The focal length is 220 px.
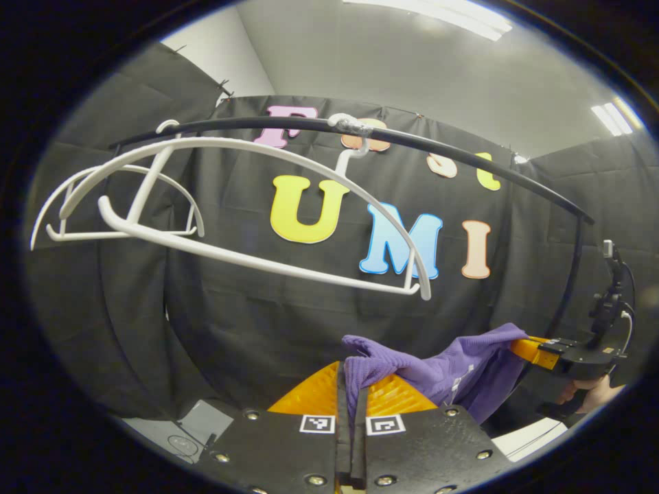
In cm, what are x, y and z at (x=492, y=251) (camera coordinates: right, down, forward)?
(83.2, 2.3, 89.9)

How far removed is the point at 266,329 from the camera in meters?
0.79

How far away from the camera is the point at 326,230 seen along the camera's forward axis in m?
0.86

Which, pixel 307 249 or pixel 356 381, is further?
pixel 307 249

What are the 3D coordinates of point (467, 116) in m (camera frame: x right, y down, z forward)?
(1.563, -1.747, 1.731)

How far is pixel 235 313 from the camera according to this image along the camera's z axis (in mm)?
798

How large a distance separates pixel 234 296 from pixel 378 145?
3.208 feet

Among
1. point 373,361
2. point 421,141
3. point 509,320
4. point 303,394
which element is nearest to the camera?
point 303,394

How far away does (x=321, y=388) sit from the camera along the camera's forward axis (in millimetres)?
91

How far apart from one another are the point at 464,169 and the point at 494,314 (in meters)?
0.85

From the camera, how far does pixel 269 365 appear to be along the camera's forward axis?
2.599 feet

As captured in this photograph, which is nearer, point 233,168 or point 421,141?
point 421,141

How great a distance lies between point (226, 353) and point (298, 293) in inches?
19.36

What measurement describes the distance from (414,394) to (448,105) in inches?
109.00

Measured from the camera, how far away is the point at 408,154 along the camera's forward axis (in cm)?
89.9

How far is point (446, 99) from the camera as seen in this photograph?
5.222ft

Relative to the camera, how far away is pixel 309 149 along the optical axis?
3.052 feet
